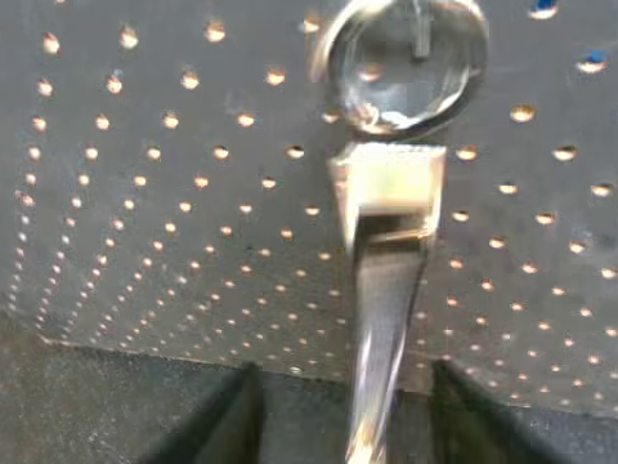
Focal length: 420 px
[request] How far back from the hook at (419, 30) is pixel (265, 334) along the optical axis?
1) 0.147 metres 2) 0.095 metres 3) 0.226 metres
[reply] 1
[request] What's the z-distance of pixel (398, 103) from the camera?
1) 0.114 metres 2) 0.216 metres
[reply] 1
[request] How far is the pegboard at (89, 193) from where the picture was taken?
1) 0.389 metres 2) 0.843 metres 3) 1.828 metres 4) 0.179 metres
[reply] 4
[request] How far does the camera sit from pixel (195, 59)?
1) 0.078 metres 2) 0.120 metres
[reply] 2
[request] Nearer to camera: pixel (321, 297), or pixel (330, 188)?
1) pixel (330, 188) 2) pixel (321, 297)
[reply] 1
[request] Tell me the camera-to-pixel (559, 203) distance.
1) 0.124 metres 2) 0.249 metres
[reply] 1
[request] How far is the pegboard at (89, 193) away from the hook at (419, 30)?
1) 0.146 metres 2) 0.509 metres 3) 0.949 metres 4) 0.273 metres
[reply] 1
